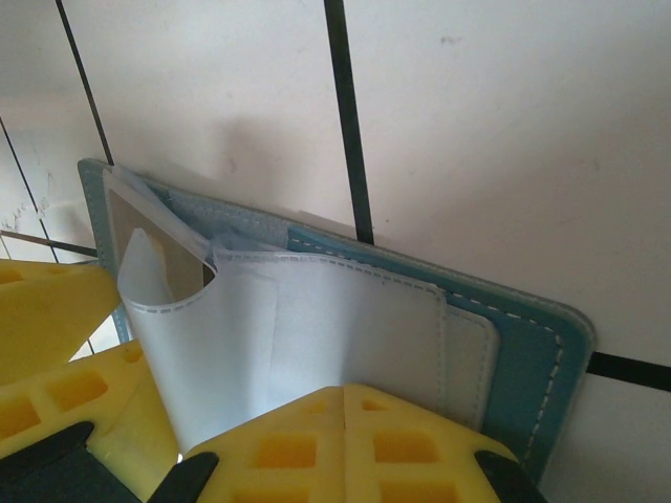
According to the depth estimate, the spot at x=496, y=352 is 7 centimetres from the camera.
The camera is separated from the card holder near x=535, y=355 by 6 centimetres.
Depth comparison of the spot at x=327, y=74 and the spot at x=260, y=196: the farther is the spot at x=260, y=196.
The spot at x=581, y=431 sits 7 centimetres from the camera.
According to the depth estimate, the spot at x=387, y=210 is 7 centimetres from the camera.
